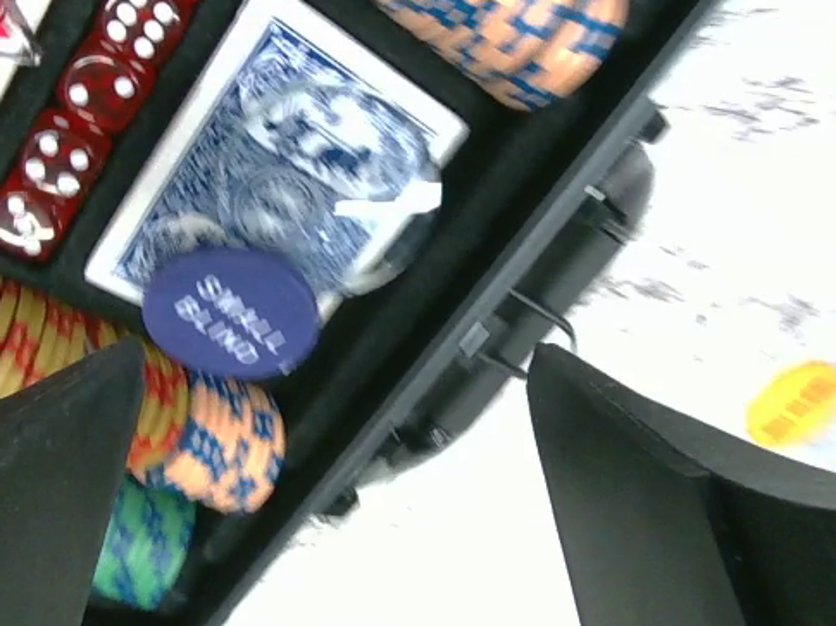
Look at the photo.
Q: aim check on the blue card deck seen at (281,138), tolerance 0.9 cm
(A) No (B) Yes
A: A
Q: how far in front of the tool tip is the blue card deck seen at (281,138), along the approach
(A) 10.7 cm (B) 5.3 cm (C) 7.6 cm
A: B
